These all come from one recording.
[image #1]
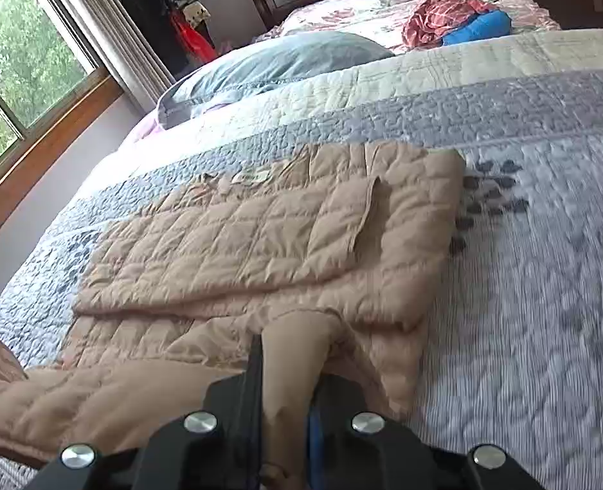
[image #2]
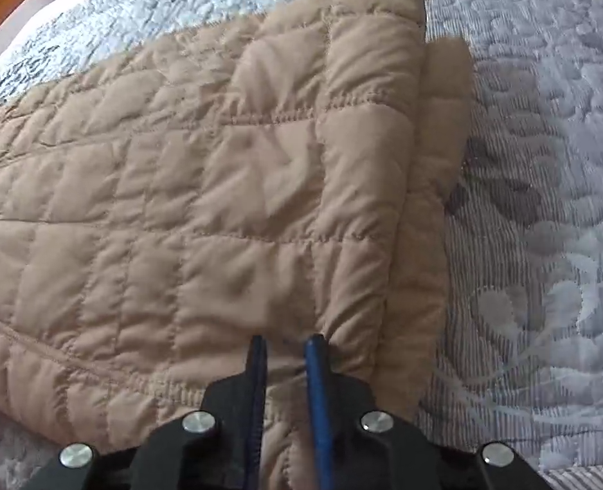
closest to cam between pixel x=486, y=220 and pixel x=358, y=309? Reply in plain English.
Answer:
Of pixel x=486, y=220 and pixel x=358, y=309, the shallower in depth is pixel x=358, y=309.
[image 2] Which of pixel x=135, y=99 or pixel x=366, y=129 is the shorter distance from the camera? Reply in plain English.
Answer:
Of pixel x=366, y=129 and pixel x=135, y=99, the one nearer the lens is pixel x=366, y=129.
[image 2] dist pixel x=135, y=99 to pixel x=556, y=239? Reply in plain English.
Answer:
The real-world distance between pixel x=135, y=99 and pixel x=556, y=239 is approximately 9.0 inches.
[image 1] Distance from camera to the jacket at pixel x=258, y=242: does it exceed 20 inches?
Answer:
Nope.
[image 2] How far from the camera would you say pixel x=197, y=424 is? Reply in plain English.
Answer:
The distance from the camera to pixel x=197, y=424 is 2.9 inches.
